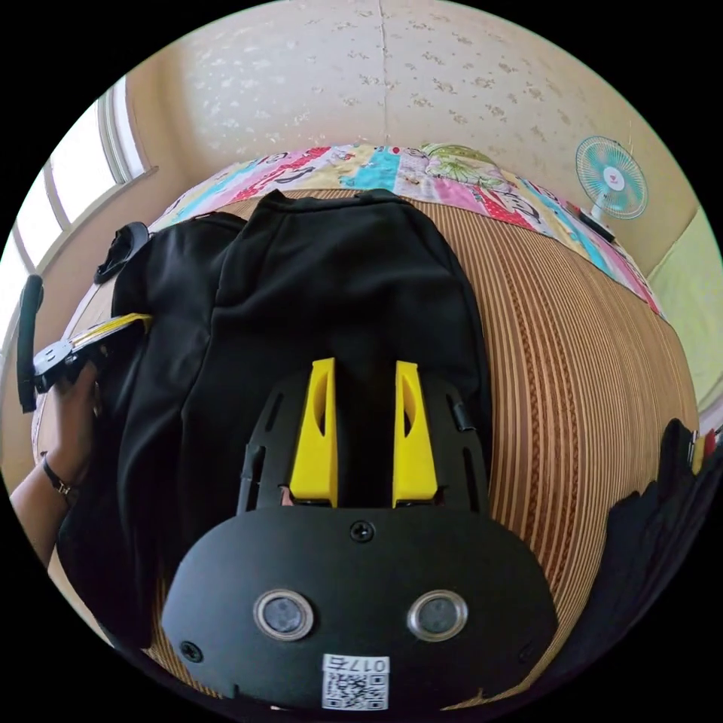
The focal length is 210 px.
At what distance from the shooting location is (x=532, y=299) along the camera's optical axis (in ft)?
0.615

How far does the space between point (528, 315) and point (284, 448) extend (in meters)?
0.243

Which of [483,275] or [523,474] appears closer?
[523,474]

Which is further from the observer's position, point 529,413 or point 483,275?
point 483,275

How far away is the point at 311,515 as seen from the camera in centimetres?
4.7

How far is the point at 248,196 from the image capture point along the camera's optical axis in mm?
355

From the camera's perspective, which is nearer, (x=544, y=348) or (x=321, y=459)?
(x=321, y=459)

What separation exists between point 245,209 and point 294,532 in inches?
19.53

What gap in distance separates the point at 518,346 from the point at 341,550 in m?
0.201

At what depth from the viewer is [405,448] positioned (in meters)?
0.072

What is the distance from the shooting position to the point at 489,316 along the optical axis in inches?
6.92

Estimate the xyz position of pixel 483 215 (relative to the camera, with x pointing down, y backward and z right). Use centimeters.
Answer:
(-28.3, -29.0, 22.5)

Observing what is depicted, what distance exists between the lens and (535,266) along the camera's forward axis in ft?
0.716

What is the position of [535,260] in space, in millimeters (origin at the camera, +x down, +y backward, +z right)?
(-160, -225, 257)

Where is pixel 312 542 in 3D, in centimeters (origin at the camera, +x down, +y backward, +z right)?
(4.3, -4.1, -1.2)

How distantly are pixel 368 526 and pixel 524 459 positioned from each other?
0.453 feet

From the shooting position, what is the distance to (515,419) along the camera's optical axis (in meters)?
0.131

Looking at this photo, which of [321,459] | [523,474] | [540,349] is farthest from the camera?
[540,349]

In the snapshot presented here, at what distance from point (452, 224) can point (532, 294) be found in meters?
0.161

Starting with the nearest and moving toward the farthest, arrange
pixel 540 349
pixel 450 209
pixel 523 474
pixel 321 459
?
1. pixel 321 459
2. pixel 523 474
3. pixel 540 349
4. pixel 450 209

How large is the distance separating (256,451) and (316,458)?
0.024 metres

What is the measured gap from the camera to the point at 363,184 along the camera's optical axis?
0.345 m

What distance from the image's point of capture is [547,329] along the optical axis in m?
0.168
